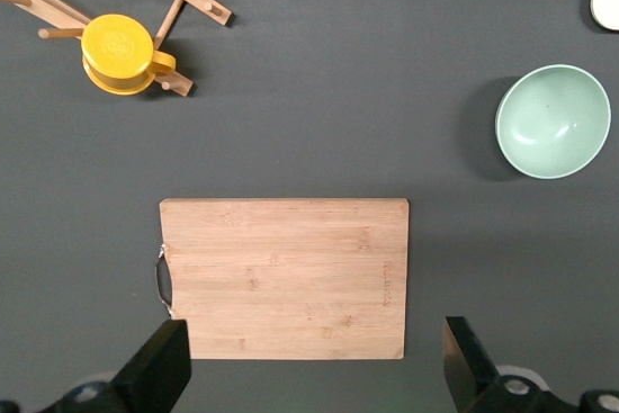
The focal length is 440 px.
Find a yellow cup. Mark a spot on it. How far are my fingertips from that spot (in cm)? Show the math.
Where the fingertips would meet: at (318, 346), depth ~ 16.4 cm
Yellow cup: at (123, 63), depth ~ 44.6 cm
Ahead = object depth - fingertip depth = 44.6 - 16.4 = 28.2 cm
Right of the fingertips ~ -21.9 cm
Down from the fingertips ~ -18.4 cm
Straight-line distance = sqrt(ahead**2 + right**2 + down**2) = sqrt(28.2**2 + (-21.9)**2 + (-18.4)**2) = 40.2 cm
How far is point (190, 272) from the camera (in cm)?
60.2
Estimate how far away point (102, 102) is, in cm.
56.2
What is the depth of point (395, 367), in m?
0.646
